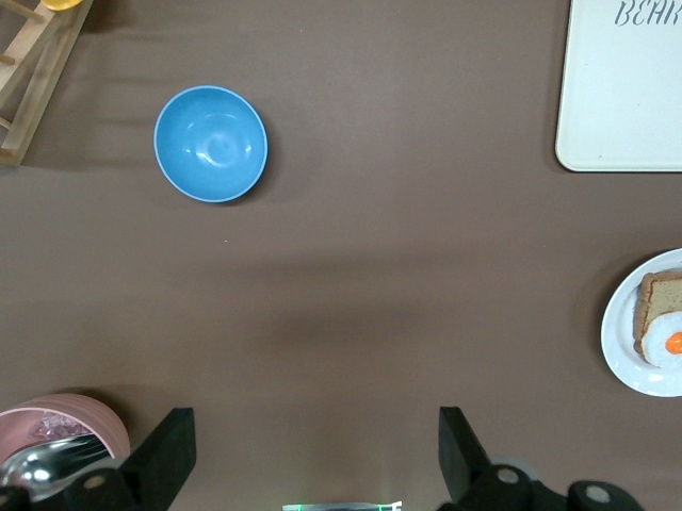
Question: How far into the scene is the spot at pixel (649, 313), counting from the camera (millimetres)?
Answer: 552

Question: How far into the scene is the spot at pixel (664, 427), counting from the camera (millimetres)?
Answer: 642

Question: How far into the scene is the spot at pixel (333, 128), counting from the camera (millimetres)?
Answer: 536

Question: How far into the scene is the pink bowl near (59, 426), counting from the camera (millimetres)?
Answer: 596

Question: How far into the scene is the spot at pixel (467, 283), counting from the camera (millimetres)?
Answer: 585

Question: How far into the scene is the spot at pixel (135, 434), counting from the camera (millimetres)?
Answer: 632

